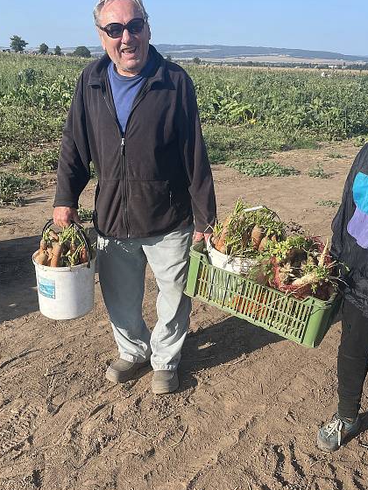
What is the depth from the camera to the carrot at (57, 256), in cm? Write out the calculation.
Edges: (58, 242), (53, 267)
Physical size across the line of sight ≈ 15.5 cm
Size in pixels = √((58 − 53)² + (267 − 242)²) = 25 px
Focal length ≈ 530 px
Distance = focal length × physical size ÷ size in pixels = 530 × 15.5 ÷ 25 = 328.6 cm
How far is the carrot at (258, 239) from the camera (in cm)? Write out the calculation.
Edges: (263, 227), (253, 248)
Physical size across the line of sight ≈ 13.4 cm
Size in pixels = √((263 − 253)² + (248 − 227)²) = 23 px
Distance = focal length × physical size ÷ size in pixels = 530 × 13.4 ÷ 23 = 308.8 cm
